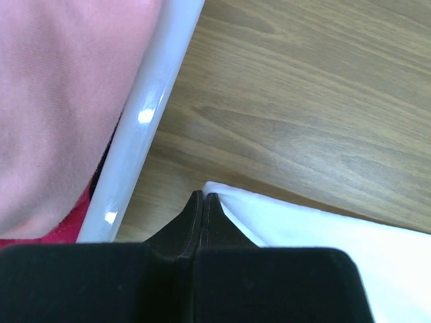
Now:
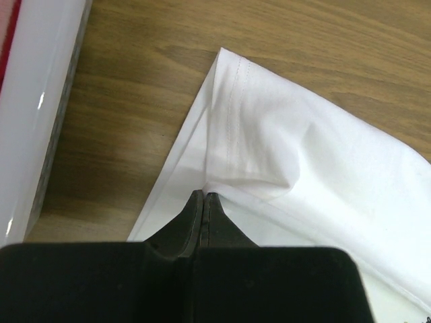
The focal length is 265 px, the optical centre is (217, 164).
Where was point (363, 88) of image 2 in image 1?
[371, 153]
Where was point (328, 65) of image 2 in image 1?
[341, 132]
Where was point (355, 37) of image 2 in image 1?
[369, 109]
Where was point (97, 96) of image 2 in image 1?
hidden
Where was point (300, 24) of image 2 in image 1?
[320, 95]
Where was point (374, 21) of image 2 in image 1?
[388, 96]
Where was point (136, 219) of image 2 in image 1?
hidden
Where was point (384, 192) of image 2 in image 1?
[378, 247]
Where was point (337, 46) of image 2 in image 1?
[352, 115]
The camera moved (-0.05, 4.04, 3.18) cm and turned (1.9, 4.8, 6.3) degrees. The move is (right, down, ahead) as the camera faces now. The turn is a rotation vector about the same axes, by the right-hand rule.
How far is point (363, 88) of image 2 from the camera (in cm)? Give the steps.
In image 1: (371, 153)
Lens distortion: small
Without the rotation = (371, 153) rotated by (-1.9, -4.8, -6.3) degrees = (341, 147)
Parallax in y = 147 - 88 = 59 px
Pixels from centre = 147 - 164 = -17 px
Depth = (focal length · move down - pixels from centre · move ahead) / parallax = (265 · 4.04 - (-17) · 3.18) / 59 = (1070.6 - (-54.06)) / 59 = 1124.66 / 59 = 19.1 cm
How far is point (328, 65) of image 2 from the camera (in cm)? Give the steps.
In image 1: (341, 132)
Lens distortion: small
Without the rotation = (341, 132) rotated by (-1.9, -4.8, -6.3) degrees = (311, 130)
Parallax in y = 130 - 65 = 65 px
Pixels from centre = 130 - 164 = -34 px
Depth = (focal length · move down - pixels from centre · move ahead) / parallax = (265 · 4.04 - (-34) · 3.18) / 65 = (1070.6 - (-108.12)) / 65 = 1178.72 / 65 = 18.1 cm
